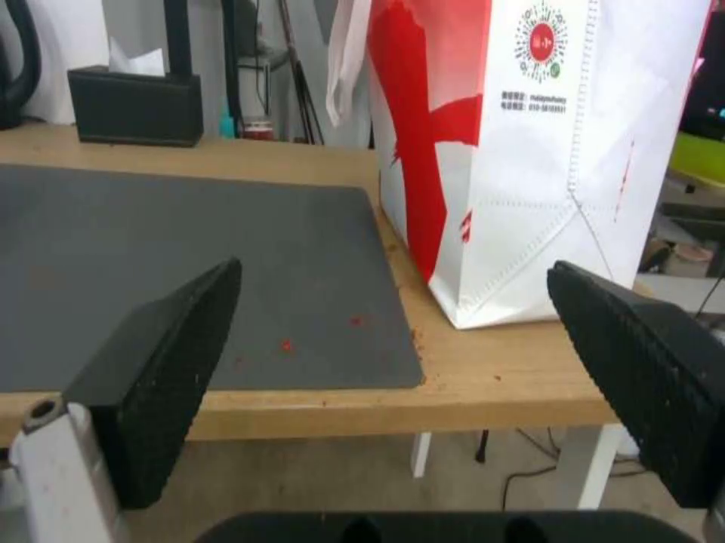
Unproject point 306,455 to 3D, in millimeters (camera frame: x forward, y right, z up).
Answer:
(1215, -187, -453)

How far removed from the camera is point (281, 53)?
2.613 m

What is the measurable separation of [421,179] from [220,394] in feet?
0.717

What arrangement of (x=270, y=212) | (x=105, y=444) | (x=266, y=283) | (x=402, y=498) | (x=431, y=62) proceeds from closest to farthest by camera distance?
(x=105, y=444)
(x=431, y=62)
(x=266, y=283)
(x=270, y=212)
(x=402, y=498)

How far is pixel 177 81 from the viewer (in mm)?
712

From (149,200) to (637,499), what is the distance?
4.833ft

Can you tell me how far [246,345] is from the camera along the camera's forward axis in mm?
302

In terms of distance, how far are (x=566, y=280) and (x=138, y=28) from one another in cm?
101.3

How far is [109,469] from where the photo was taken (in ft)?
0.226

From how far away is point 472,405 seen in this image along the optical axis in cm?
27.7

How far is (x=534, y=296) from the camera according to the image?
0.344 meters

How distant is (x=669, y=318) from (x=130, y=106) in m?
0.832

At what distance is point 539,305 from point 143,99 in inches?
28.68

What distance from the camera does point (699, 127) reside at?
1.089 metres

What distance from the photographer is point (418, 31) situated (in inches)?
12.17

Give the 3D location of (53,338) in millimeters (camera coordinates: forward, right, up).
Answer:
(288, -243, -39)

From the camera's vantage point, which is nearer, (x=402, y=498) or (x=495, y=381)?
(x=495, y=381)

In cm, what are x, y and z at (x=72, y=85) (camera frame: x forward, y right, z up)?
(66.3, -52.5, 25.2)

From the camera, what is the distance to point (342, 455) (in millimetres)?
1231

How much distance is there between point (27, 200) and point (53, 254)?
15.8 centimetres

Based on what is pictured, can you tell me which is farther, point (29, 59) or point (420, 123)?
point (29, 59)

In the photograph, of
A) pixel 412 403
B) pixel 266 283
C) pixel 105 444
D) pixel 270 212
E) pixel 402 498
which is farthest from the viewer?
pixel 402 498

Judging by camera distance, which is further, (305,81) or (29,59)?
(305,81)
